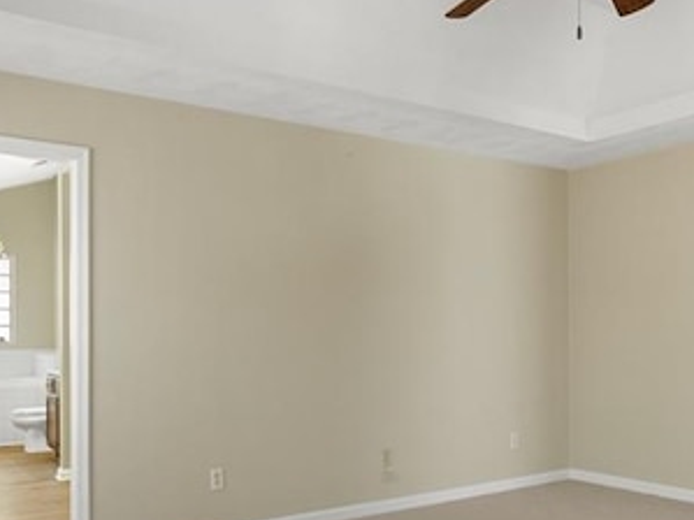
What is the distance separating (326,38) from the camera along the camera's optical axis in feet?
13.2

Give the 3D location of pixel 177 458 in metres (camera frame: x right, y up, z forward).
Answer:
(-0.94, -1.10, 4.05)

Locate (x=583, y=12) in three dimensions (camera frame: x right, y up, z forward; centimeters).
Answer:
(140, 146, 487)

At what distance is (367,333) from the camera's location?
498 centimetres

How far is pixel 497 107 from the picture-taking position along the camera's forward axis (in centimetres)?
486

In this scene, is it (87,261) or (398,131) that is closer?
(87,261)

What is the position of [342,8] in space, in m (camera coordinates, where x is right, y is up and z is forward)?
(-0.04, 1.25, 3.99)

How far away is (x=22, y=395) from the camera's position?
25.3ft

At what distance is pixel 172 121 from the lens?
423 cm

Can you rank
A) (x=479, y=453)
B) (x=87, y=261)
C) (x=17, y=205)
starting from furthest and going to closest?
(x=17, y=205), (x=479, y=453), (x=87, y=261)

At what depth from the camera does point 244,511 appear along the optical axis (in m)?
4.27

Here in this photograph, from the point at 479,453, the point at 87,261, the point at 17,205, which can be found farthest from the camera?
the point at 17,205

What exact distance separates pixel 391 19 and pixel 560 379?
10.7 ft

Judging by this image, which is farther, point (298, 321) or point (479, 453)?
point (479, 453)

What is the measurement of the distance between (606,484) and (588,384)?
77 centimetres

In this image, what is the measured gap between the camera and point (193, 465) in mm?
4104

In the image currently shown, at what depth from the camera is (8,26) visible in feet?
10.5

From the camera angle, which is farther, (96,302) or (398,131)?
(398,131)

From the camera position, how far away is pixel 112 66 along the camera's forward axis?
3689 mm

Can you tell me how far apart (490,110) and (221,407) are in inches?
95.0

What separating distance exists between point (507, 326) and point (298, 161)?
2.14 m

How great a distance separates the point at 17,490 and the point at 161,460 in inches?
82.1

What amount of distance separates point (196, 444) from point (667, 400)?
338 cm
